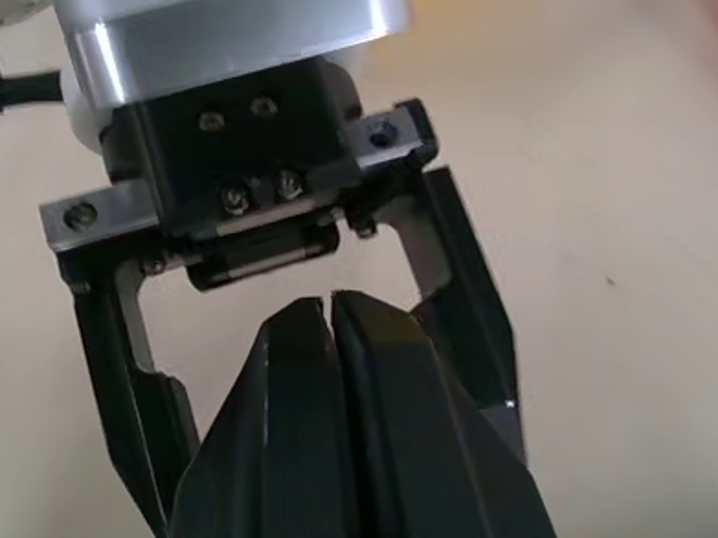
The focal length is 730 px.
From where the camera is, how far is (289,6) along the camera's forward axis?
0.09m

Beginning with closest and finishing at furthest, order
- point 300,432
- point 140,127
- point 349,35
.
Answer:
point 300,432 → point 349,35 → point 140,127

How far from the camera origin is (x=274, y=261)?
15.7 cm

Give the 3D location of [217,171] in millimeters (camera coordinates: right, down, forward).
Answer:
(-26, -18, 129)

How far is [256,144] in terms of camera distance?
5.15 inches

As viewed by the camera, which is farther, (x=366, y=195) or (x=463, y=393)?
(x=366, y=195)

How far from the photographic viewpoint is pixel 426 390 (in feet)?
0.23

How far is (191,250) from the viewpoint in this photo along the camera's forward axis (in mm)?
144

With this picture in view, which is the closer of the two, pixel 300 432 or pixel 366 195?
pixel 300 432

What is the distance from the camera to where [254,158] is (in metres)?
0.13

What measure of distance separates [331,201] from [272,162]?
0.056ft

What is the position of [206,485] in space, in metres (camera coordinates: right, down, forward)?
(-0.014, 0.019, 0.064)

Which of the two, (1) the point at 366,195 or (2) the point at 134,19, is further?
(1) the point at 366,195

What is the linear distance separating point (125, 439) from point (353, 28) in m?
0.08

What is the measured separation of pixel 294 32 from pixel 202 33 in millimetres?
12

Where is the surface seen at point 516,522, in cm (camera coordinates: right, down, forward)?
(1.3, 2.2, 6.3)

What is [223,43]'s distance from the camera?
0.291 ft

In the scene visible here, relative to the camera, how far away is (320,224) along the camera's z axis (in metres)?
0.16

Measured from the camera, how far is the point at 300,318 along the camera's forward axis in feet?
0.27

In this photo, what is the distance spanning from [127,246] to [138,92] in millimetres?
53

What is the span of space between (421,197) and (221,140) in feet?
0.14

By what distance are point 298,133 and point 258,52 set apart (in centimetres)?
4.2

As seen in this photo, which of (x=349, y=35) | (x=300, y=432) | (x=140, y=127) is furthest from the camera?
(x=140, y=127)
